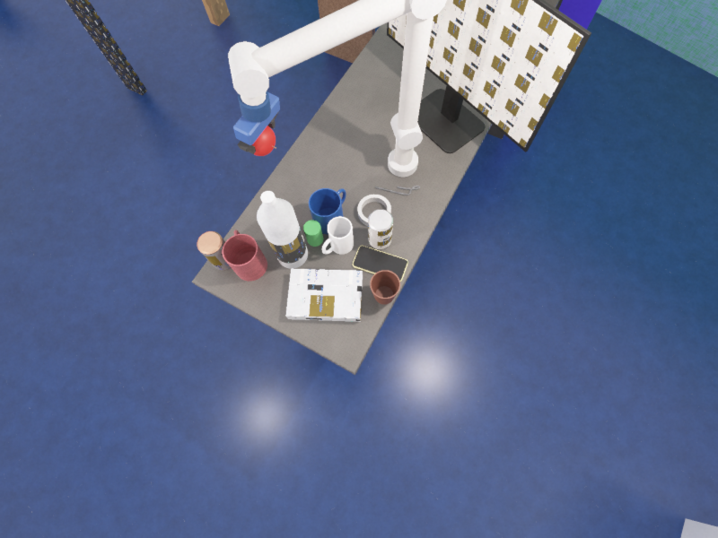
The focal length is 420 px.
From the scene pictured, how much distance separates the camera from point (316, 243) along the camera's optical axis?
1193 mm

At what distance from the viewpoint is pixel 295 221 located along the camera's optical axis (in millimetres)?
1011

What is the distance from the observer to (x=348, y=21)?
0.789 metres

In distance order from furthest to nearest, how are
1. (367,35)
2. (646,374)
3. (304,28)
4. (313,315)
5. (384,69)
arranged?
(367,35) > (646,374) > (384,69) > (313,315) > (304,28)

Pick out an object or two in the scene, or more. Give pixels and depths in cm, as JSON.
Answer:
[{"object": "mug", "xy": [326, 206], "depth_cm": 124.5}, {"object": "book", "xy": [325, 295], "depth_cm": 112.1}, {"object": "can", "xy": [213, 249], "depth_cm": 108.2}, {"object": "cup", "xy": [385, 286], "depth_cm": 115.6}]

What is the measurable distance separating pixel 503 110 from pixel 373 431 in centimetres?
133.5

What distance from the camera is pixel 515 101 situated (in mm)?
1065

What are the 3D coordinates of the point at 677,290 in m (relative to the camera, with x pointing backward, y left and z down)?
(-1.975, -1.493, 0.099)

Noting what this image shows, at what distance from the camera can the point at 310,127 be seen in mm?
1371

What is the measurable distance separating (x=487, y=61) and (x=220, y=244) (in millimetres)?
822

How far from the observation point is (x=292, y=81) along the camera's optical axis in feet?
8.277

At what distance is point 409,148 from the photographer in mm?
1173

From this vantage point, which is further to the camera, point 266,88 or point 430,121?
point 430,121

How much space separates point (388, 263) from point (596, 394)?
4.150 ft

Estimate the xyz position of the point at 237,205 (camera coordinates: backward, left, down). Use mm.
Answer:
(-2214, 640, -333)

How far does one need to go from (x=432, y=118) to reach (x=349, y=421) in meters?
1.254

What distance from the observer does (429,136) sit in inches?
52.50

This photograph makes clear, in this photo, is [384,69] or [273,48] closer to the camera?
[273,48]
